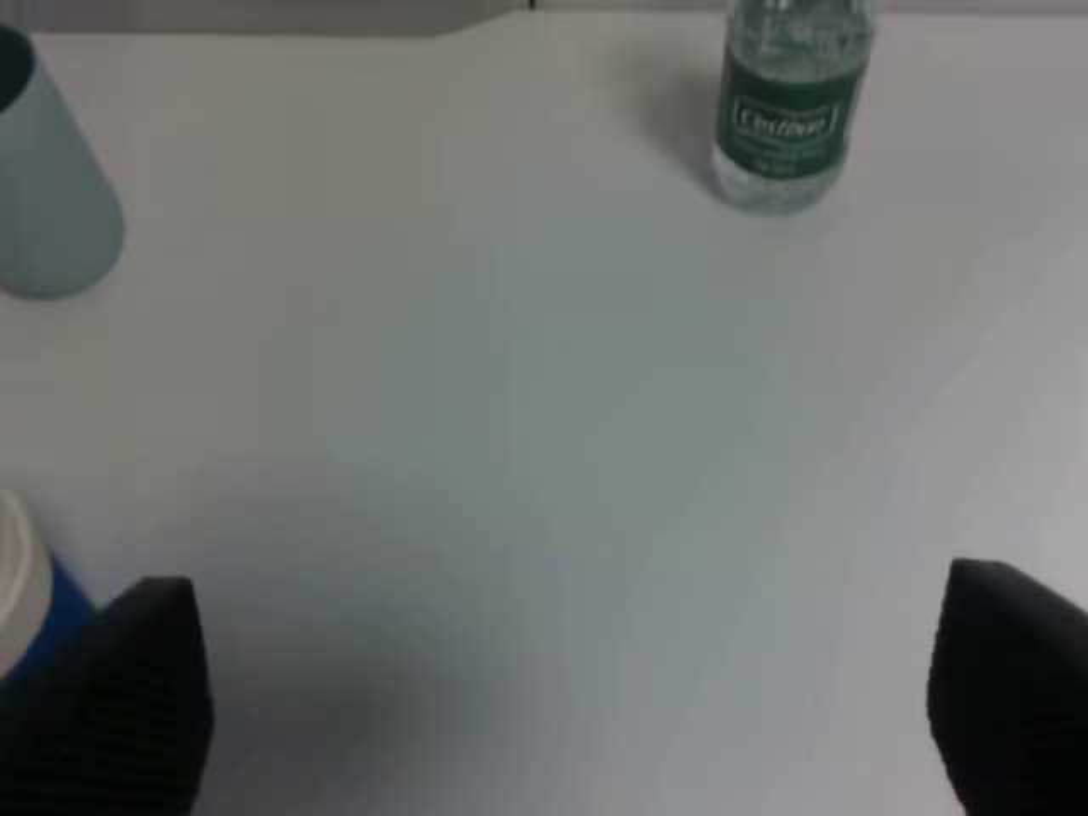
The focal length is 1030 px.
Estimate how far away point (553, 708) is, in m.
0.341
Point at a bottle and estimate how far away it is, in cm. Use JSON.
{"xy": [794, 51], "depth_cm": 40.0}
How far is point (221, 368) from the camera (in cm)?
42.0
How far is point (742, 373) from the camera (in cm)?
41.9
